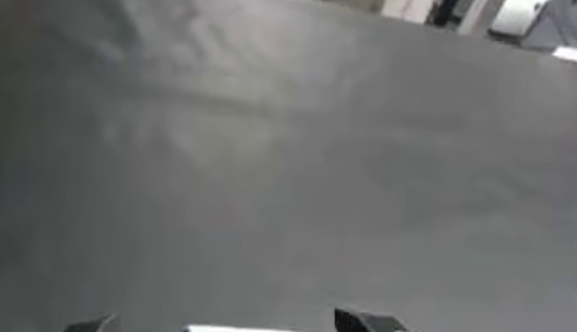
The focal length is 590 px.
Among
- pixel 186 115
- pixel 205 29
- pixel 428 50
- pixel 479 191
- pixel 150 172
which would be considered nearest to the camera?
pixel 150 172

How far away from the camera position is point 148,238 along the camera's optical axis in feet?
0.910

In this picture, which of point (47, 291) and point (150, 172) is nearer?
point (47, 291)

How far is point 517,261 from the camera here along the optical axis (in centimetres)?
35.6

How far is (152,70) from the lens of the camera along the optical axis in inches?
15.17

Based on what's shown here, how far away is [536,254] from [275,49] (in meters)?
0.230

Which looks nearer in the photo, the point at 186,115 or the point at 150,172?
the point at 150,172

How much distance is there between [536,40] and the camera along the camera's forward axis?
3.030m

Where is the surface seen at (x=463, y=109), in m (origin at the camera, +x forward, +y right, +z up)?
(0.478, 0.134, 0.043)

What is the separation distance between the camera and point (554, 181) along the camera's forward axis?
440 millimetres

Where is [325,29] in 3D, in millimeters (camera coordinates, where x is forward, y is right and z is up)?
(512, 29, 116)

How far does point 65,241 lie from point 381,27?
0.380 metres

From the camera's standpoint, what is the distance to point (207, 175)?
32.4 centimetres

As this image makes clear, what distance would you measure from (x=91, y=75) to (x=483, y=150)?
27.8 centimetres

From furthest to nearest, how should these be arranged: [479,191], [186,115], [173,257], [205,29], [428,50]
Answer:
[428,50]
[205,29]
[479,191]
[186,115]
[173,257]

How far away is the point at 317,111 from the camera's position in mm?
410

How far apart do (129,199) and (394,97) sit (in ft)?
0.790

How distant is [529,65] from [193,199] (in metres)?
0.408

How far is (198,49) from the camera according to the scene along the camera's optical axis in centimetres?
42.3

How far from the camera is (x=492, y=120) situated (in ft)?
1.575

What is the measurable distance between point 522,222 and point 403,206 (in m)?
0.084

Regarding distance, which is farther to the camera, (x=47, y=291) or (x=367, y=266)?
(x=367, y=266)

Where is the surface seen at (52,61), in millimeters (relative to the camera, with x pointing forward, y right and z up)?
(357, -150, 66)
